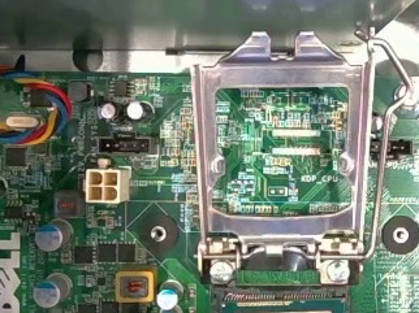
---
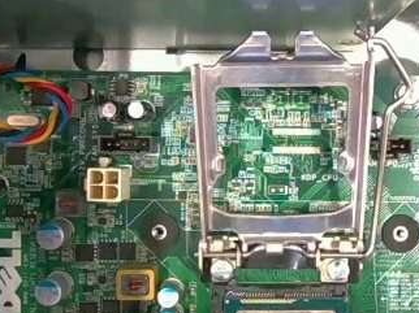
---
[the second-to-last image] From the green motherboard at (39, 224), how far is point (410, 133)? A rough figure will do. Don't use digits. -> Twelve centimetres
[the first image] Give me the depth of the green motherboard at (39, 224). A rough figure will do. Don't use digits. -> Sixteen centimetres
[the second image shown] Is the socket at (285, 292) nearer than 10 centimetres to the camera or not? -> No
